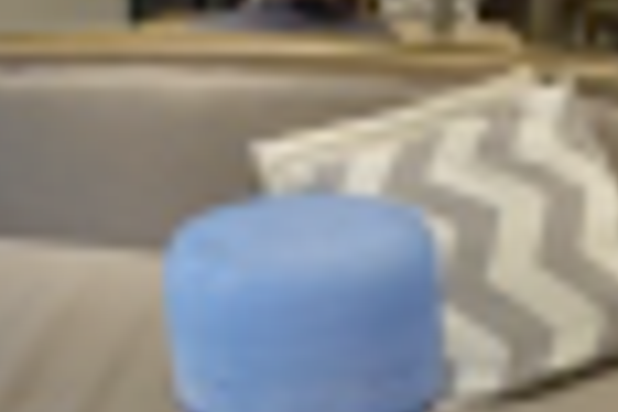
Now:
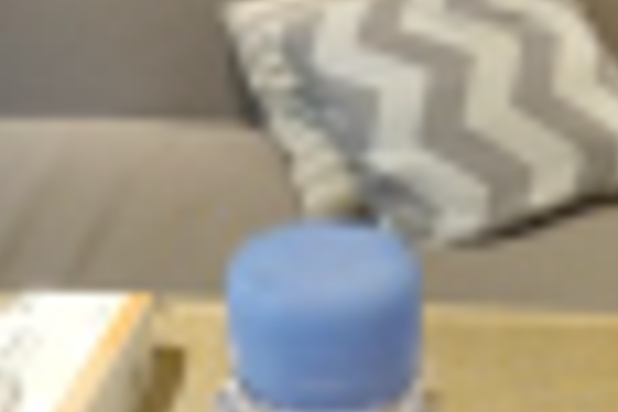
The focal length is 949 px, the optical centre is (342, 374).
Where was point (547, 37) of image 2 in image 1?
[572, 192]
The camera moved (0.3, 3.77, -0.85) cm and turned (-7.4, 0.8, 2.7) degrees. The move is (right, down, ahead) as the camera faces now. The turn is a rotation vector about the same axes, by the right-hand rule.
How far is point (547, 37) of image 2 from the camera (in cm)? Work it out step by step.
Match in image 1: (572, 192)
Lens distortion: too large to triangulate
Depth ~ 113.8 cm
